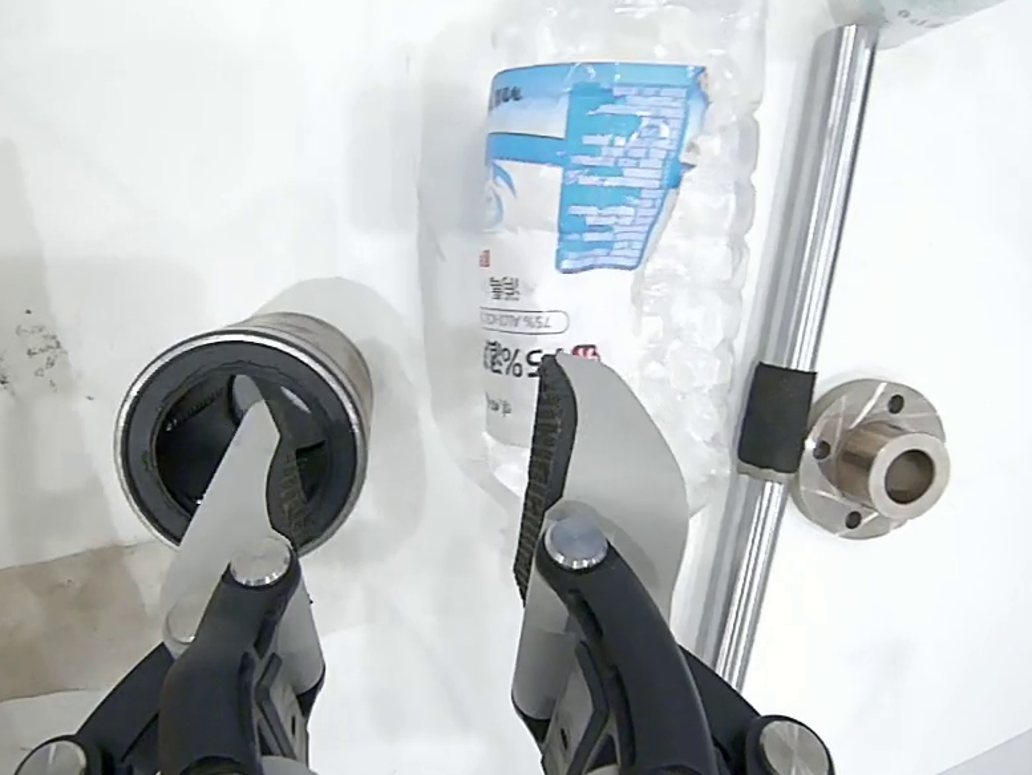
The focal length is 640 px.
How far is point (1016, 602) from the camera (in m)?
0.249
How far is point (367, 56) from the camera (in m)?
0.187
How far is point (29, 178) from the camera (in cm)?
18.3
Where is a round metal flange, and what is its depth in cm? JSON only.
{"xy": [877, 467], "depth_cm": 20.4}
